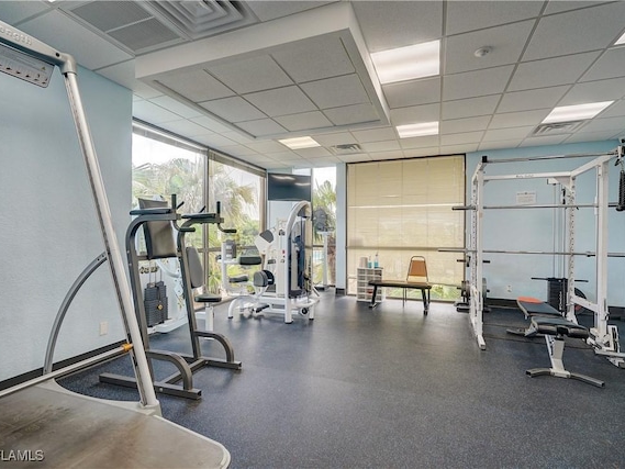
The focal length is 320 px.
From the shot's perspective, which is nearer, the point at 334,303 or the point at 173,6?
the point at 173,6

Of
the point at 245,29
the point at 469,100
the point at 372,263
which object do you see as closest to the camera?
the point at 245,29

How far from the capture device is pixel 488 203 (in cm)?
581

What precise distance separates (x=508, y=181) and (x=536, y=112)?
1943 millimetres

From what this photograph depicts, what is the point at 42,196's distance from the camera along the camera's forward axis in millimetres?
2798

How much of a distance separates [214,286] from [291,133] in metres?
3.00

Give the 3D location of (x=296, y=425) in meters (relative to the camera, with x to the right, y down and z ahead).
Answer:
(-0.10, 1.25, 2.10)

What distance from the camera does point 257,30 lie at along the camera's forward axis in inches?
96.5

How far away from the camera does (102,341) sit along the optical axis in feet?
10.8

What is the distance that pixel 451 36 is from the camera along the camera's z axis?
2.47 meters

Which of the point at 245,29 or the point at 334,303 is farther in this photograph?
the point at 334,303

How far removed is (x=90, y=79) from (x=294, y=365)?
3.39 meters

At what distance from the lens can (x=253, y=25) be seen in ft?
8.03

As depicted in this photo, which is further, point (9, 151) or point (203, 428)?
point (9, 151)

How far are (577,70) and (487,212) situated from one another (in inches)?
124

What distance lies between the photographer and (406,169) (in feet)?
20.5

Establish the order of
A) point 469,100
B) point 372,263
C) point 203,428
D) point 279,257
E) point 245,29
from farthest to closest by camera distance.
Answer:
point 372,263
point 279,257
point 469,100
point 245,29
point 203,428

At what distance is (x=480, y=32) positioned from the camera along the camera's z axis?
7.89 ft

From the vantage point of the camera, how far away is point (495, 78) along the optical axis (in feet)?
10.1

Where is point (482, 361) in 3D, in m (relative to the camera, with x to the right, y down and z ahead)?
(1.70, 1.27, 3.16)

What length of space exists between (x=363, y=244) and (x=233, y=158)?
3.10 meters

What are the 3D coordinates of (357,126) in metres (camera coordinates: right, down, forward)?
(0.60, -1.42, 4.21)

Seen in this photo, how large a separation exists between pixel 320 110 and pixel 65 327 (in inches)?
131
